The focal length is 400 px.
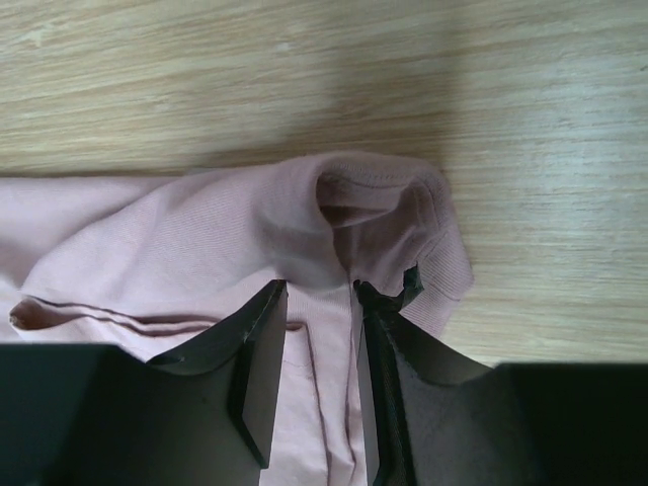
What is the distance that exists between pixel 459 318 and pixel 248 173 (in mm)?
96

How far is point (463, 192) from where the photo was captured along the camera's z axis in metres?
0.13

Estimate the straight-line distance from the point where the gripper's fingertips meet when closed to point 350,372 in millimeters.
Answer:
53

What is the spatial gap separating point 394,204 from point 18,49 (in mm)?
160

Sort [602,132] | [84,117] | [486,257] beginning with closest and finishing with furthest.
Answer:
[602,132] < [486,257] < [84,117]

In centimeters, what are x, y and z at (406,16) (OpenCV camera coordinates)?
(2.3, -6.4, 11.1)

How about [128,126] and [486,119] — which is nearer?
[486,119]

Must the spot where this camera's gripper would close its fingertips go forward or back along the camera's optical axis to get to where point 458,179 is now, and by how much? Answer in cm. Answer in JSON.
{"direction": "back", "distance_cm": 2.1}

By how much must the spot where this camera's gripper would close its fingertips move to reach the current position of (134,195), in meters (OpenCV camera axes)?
(-0.077, -0.037, 0.014)

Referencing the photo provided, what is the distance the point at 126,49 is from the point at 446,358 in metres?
0.15

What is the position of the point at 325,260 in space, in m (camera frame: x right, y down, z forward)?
(0.000, 0.006, 0.141)

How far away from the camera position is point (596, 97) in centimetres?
10.6

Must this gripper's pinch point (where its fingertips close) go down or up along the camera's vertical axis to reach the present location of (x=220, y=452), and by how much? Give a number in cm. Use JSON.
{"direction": "down", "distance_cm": 1.8}

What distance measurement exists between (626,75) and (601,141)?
0.68 inches

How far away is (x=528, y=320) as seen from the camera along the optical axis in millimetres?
144

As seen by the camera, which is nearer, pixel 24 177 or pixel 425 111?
pixel 425 111

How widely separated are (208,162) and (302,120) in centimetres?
4.4

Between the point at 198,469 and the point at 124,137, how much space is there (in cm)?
14.1

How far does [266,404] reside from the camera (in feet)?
0.34

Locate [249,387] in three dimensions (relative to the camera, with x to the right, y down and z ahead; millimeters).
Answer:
(-15, 29, 79)

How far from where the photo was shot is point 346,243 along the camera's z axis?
0.470ft

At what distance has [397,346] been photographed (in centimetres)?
8.6

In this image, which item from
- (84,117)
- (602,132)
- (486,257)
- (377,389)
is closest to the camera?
(377,389)

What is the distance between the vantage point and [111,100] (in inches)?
6.06

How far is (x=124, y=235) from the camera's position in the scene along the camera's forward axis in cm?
16.3

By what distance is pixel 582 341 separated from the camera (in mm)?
142
